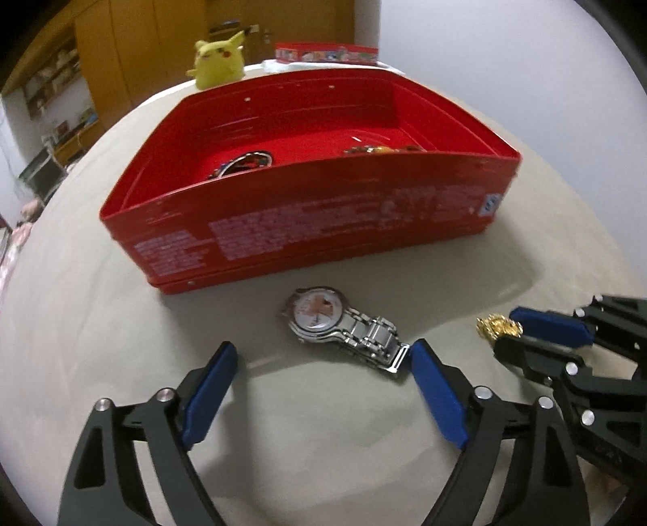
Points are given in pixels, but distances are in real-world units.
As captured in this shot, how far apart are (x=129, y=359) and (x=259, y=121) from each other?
0.908ft

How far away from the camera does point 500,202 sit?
134 mm

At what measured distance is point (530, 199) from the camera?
0.631 ft

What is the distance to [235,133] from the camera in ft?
0.81

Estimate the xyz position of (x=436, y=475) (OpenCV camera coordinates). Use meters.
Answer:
(0.052, 0.092, 0.078)

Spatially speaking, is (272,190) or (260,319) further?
(260,319)

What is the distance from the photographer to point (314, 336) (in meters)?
0.11

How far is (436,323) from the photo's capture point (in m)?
0.12

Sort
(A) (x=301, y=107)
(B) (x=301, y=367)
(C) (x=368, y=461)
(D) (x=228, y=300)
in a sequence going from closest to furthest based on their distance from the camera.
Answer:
(C) (x=368, y=461) → (B) (x=301, y=367) → (D) (x=228, y=300) → (A) (x=301, y=107)

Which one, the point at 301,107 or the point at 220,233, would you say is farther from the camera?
the point at 301,107

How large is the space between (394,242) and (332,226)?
0.145ft

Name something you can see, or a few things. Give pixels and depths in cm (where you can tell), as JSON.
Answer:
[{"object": "open red tin", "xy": [307, 219], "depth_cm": 11.4}, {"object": "bangle", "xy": [243, 164]}, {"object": "silver wristwatch", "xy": [344, 330], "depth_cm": 11.1}]

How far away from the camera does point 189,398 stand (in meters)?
0.07

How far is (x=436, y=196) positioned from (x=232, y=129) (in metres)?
0.25

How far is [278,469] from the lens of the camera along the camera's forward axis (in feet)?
0.27

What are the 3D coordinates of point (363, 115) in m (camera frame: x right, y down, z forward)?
(0.050, -0.199, 0.260)

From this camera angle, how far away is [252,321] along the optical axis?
125mm

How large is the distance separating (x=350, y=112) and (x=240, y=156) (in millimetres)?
160
